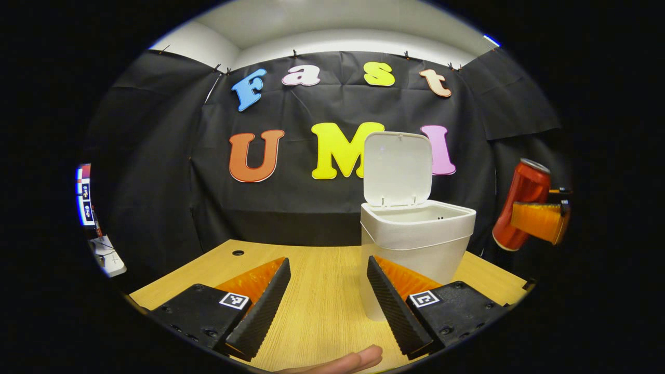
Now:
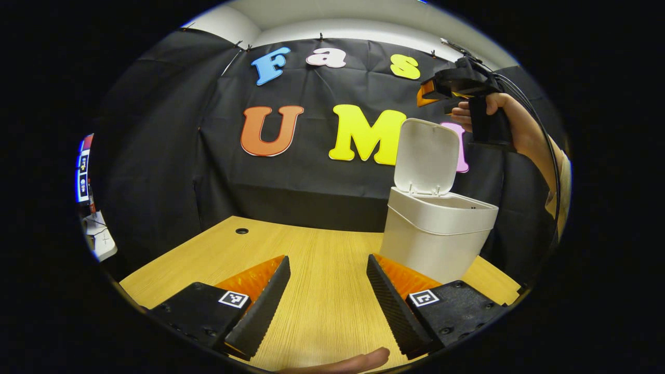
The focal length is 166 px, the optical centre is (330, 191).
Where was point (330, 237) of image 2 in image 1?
[322, 254]
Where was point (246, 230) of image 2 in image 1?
[242, 252]
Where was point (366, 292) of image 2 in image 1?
[352, 305]
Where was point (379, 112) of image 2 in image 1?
[356, 126]
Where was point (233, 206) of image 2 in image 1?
[229, 231]
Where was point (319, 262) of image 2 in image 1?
[309, 278]
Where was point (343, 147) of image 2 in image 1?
[324, 166]
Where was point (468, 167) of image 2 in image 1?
[455, 168]
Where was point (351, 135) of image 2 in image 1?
[331, 153]
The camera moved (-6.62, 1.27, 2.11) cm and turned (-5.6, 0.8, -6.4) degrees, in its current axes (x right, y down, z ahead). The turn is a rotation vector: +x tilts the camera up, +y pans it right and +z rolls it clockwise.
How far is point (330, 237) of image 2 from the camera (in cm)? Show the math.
Match in image 1: (322, 254)
Lens distortion: too large to triangulate
Estimated depth ≈ 58.4 cm
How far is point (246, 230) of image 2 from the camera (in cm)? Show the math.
Match in image 1: (242, 252)
Lens distortion: too large to triangulate
Estimated depth ≈ 53.9 cm
